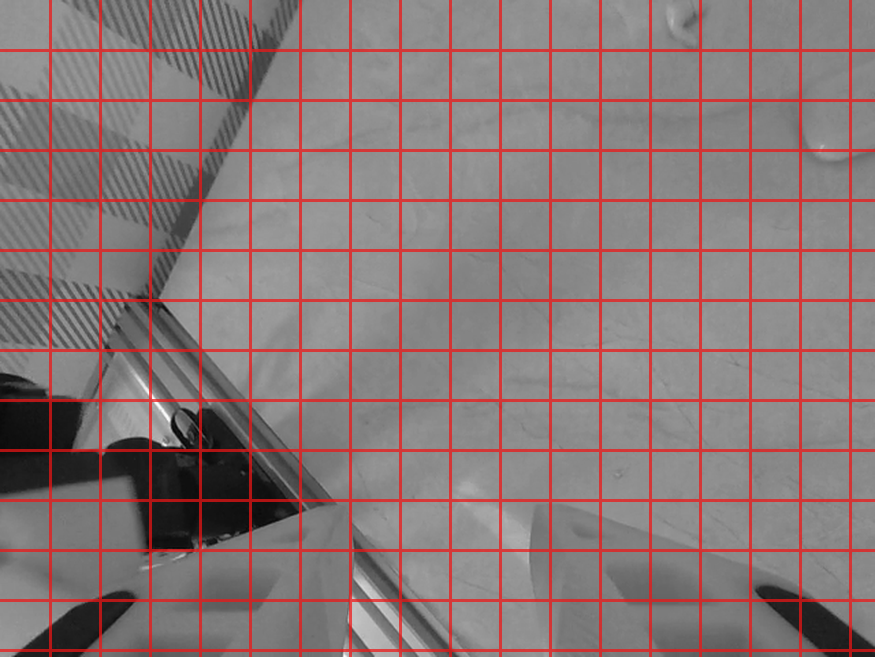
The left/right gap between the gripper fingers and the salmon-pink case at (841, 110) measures 21.0 centimeters right.
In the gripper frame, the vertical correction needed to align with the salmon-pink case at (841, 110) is 5.3 centimeters up.
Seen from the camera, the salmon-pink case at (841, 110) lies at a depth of 27.6 centimeters.
